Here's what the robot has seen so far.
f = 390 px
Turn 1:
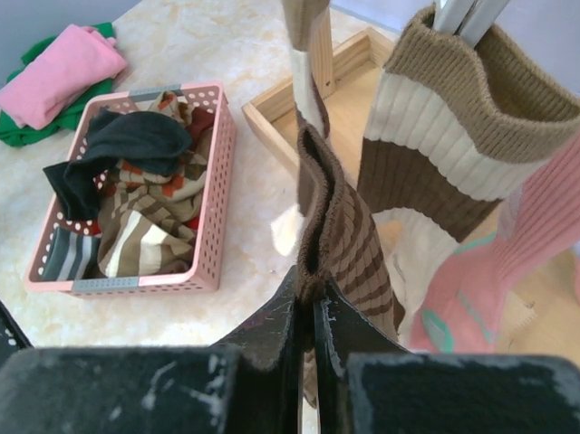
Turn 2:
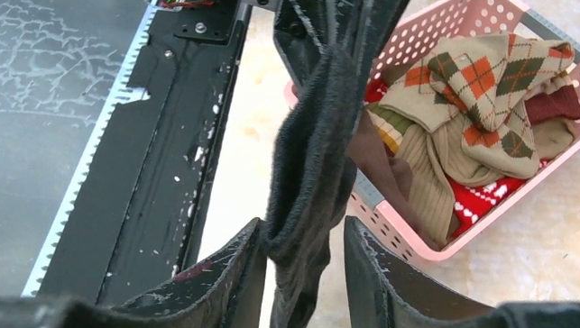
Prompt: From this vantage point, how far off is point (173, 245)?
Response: 0.376 m

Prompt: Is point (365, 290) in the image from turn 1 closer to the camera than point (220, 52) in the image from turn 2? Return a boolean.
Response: true

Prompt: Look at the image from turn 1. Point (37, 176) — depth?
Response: 0.666 m

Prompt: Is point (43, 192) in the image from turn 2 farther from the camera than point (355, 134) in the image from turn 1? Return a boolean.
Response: false

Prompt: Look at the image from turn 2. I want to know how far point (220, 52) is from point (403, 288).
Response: 0.459 m

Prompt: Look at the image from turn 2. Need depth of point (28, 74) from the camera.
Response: 0.473 m

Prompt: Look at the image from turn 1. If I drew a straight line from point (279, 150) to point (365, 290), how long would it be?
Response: 0.402 m

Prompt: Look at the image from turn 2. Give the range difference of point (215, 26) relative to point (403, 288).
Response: 0.428 m

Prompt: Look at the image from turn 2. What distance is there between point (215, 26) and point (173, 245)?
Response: 0.286 m

